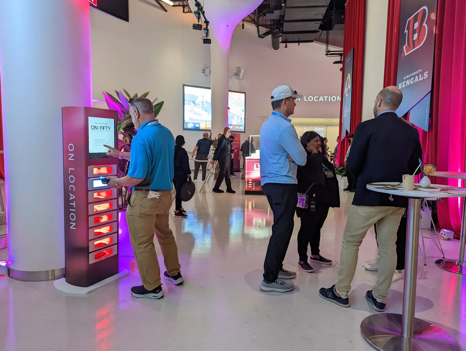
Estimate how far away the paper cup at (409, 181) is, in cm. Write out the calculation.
Endpoints: (408, 174), (408, 190)
Real size ≈ 9.3 cm
Size in pixels = 190 - 174 = 16 px
Focal length ≈ 320 px
Distance from the camera = focal length * real size / size in pixels = 320 * 9.3 / 16 = 186.0 cm
